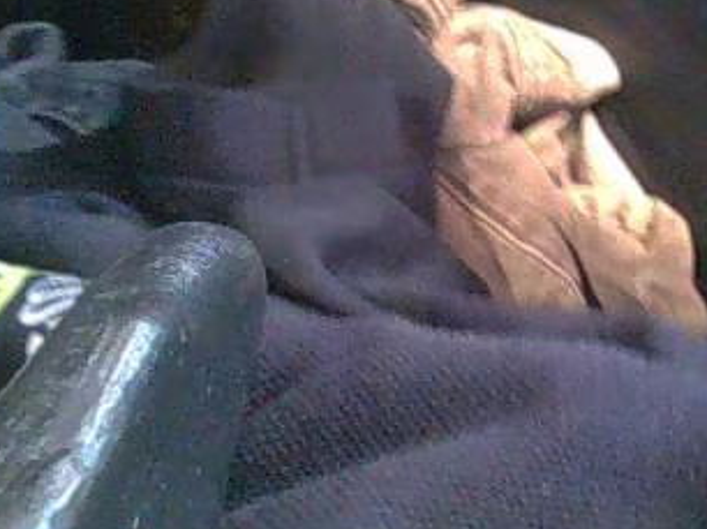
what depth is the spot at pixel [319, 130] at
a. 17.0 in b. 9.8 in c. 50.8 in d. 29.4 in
b

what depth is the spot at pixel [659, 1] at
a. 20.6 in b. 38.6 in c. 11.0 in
c

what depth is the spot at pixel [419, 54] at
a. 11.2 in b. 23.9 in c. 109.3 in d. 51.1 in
a

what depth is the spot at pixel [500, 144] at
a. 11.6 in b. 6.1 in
a

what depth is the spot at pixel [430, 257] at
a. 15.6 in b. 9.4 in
b

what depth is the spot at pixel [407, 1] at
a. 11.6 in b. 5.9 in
a

